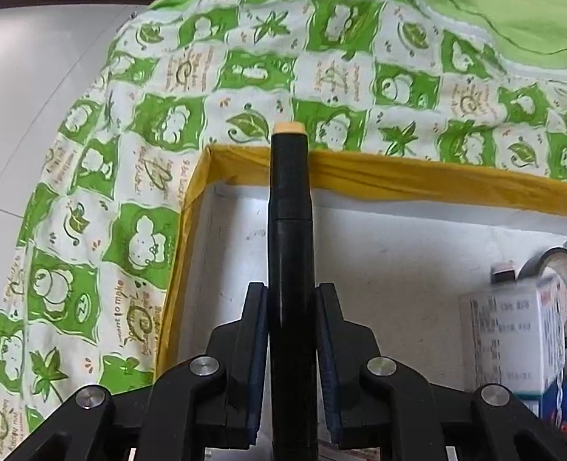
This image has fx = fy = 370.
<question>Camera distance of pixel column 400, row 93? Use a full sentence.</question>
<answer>Pixel column 400, row 93 appears at a camera distance of 21.9 centimeters.</answer>
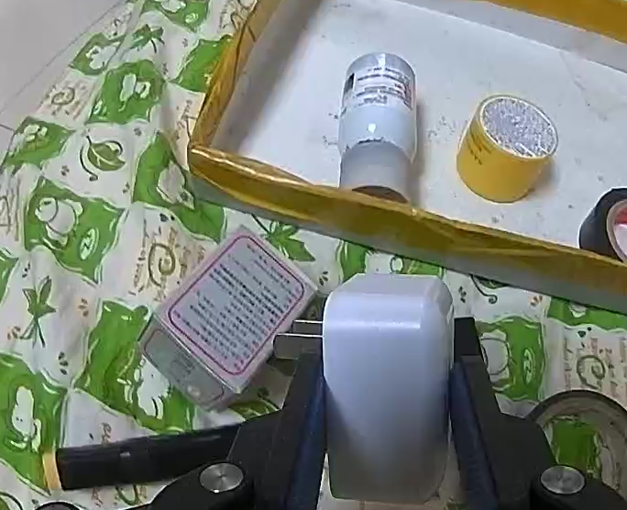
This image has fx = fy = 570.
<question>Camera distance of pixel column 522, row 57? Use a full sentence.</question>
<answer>Pixel column 522, row 57 appears at a camera distance of 31.0 centimeters.</answer>
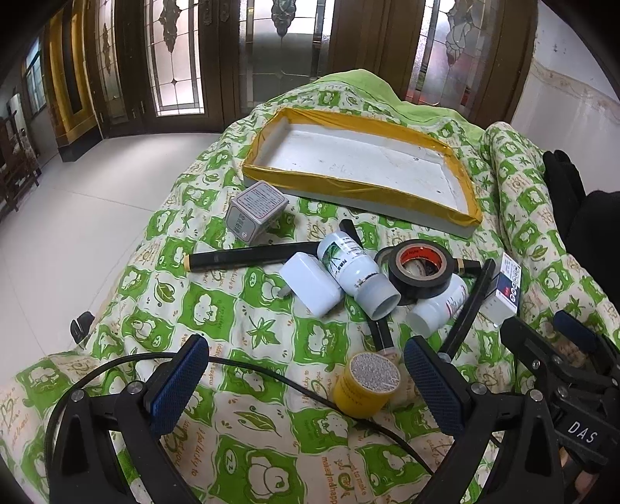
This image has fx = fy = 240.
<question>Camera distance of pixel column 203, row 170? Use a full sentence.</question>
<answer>Pixel column 203, row 170 appears at a camera distance of 26.8 centimeters.</answer>
